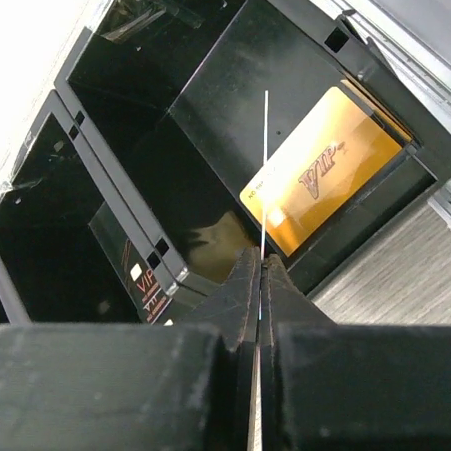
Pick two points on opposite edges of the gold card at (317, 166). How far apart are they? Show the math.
Physical size ≈ 7.7 cm
Edges: (266, 218), (368, 116)
Apparent size = √((368 - 266)² + (218 - 116)²) = 144 px
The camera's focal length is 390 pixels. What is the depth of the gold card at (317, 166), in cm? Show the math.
Depth = focal length × physical size / apparent size = 390 × 7.7 / 144 = 20.9 cm
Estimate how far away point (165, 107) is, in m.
0.265
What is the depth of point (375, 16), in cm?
21.0
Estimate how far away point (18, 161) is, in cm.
23.5
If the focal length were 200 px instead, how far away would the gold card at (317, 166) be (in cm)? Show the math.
Depth = focal length × physical size / apparent size = 200 × 7.7 / 144 = 10.7 cm
